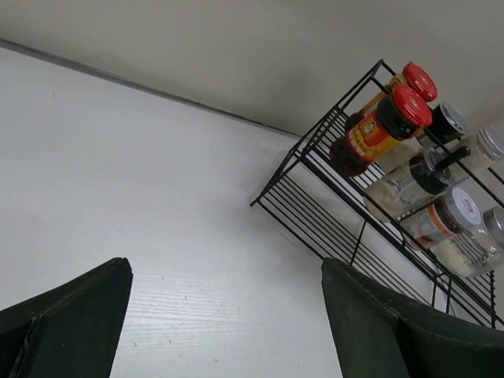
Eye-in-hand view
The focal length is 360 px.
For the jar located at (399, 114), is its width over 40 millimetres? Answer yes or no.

yes

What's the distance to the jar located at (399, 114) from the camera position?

450 millimetres

